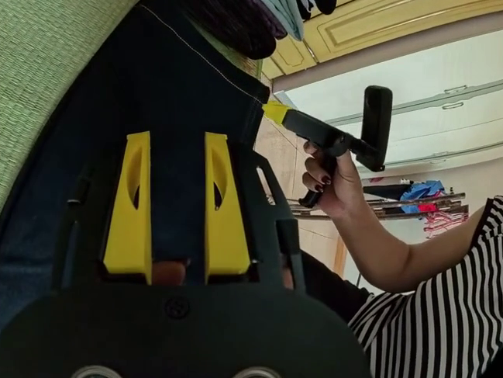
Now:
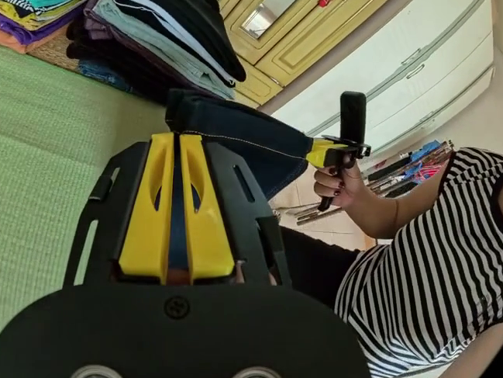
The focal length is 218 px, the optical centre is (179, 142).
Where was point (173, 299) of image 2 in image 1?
on the gripper
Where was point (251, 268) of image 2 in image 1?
on the gripper
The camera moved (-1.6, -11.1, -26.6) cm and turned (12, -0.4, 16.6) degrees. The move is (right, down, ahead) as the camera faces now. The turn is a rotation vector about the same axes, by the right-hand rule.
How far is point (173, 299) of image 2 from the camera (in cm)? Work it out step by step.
Same point in image 1: it moves with the camera, so can't triangulate
Depth ≈ 5.0 cm
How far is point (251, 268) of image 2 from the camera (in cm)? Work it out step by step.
Same point in image 1: it moves with the camera, so can't triangulate
Depth ≈ 6.1 cm
